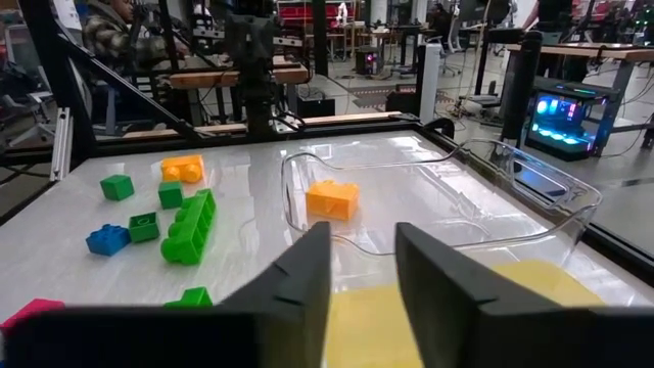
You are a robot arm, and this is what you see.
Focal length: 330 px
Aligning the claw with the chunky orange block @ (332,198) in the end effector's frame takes 0.5 cm to the left and 11.6 cm down.
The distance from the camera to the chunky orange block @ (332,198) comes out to 43.9 cm.
